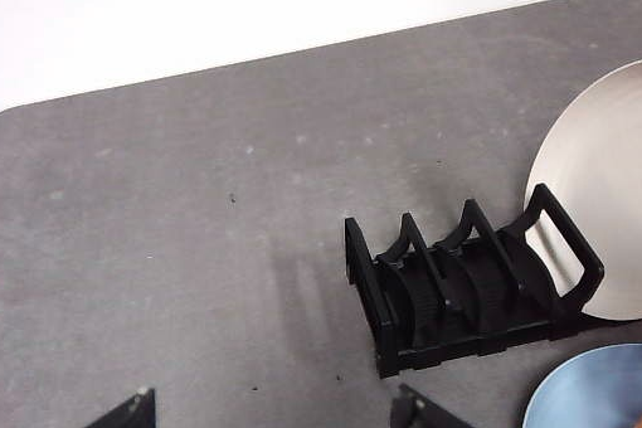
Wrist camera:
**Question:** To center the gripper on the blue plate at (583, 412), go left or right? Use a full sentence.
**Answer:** Compared with the jaws, the blue plate at (583, 412) is off to the right.

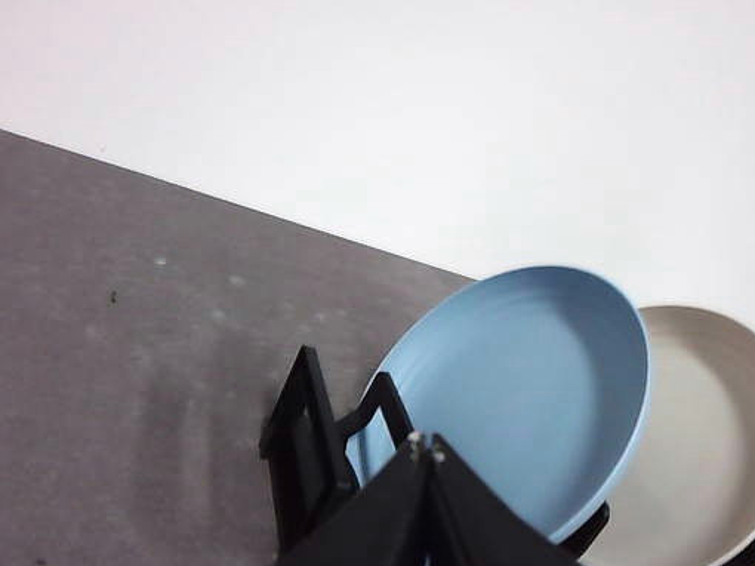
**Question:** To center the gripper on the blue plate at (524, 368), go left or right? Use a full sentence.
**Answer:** Compared with the jaws, the blue plate at (524, 368) is off to the right.

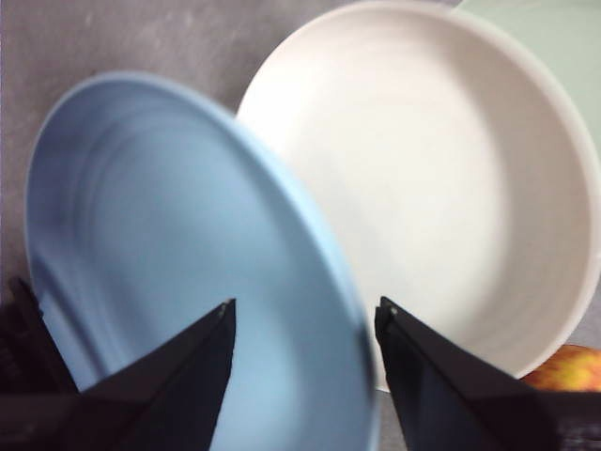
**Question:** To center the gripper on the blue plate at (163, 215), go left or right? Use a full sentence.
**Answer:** Compared with the jaws, the blue plate at (163, 215) is off to the left.

